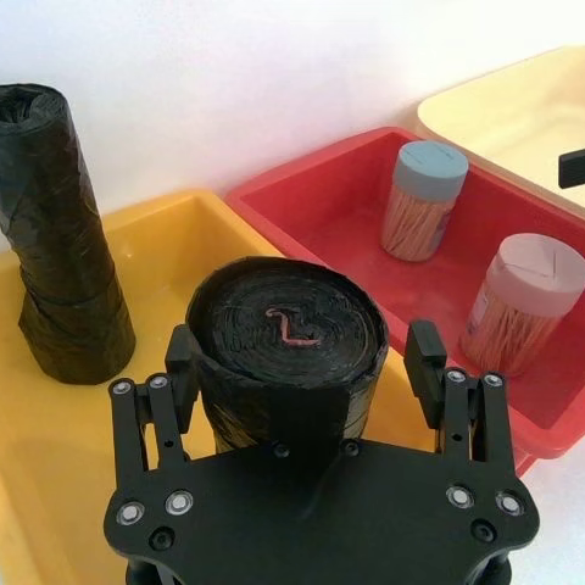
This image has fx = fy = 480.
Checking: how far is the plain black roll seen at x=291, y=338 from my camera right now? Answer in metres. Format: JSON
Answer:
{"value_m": 0.119}
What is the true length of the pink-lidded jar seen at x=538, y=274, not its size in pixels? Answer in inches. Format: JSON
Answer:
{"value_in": 3.5}
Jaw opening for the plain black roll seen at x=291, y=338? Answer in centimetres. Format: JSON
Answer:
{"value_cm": 5.1}
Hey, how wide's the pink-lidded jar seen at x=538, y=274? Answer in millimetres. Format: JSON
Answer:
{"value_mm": 46}
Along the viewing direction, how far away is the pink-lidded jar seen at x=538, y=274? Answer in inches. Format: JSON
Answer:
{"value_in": 10.2}
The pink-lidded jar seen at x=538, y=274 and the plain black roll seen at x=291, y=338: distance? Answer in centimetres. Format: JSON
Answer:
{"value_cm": 19.6}
